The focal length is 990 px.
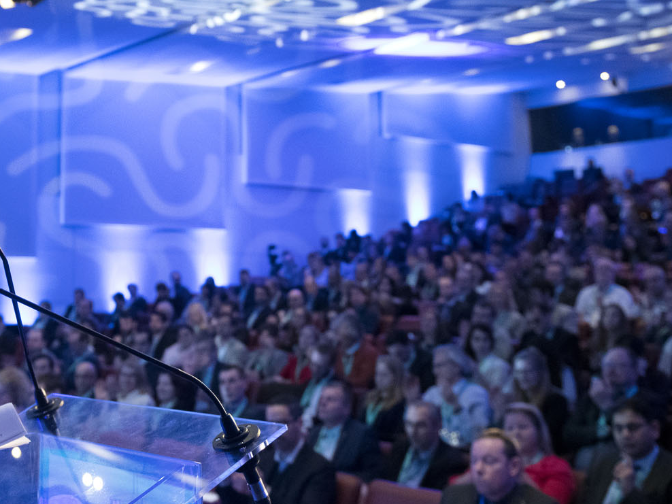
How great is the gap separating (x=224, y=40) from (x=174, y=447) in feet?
30.1

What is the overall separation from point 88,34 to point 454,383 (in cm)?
567

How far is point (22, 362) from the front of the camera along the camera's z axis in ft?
29.4

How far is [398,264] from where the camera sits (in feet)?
40.3

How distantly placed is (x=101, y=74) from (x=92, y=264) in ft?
7.77

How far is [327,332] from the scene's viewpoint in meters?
8.55

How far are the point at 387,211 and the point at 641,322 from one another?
24.8 ft

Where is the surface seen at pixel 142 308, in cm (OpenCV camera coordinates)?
(-221, 65, 1122)

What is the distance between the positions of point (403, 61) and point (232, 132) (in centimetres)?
245

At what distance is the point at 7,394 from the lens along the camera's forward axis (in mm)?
5031

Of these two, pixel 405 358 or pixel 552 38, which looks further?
pixel 552 38

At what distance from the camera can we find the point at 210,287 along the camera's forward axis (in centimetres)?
1114

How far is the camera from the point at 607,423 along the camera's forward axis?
17.5 feet

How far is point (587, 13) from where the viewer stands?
33.6 feet

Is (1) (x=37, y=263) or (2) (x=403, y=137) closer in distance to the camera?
(1) (x=37, y=263)

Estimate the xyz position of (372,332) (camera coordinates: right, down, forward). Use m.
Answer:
(0.29, 0.69, 8.86)

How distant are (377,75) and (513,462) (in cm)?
947

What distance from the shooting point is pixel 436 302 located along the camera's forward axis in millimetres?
9360

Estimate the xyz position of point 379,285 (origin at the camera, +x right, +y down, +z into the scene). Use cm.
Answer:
(41, 32, 1006)

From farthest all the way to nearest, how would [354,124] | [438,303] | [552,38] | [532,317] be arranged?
[354,124] → [552,38] → [438,303] → [532,317]

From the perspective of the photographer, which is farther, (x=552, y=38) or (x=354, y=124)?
(x=354, y=124)

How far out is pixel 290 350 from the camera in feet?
27.5

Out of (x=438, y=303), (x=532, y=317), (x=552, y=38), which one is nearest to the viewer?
(x=532, y=317)
